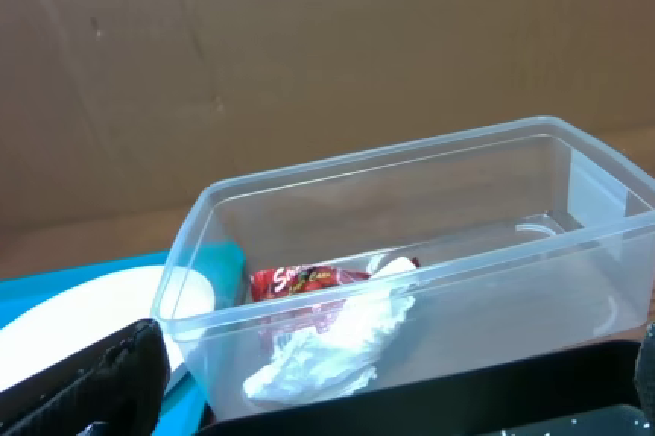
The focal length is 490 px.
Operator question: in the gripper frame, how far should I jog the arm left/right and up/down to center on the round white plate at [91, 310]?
left 267 mm; down 216 mm

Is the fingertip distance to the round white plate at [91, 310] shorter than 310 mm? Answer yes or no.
no

